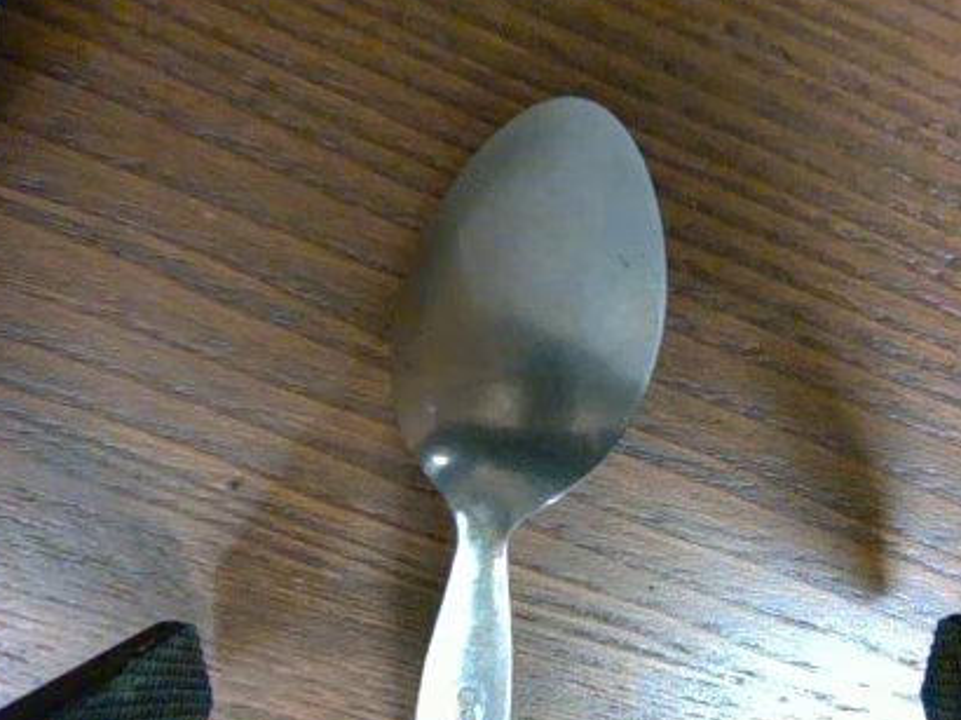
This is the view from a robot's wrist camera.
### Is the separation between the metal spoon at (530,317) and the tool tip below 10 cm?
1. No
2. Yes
2. Yes

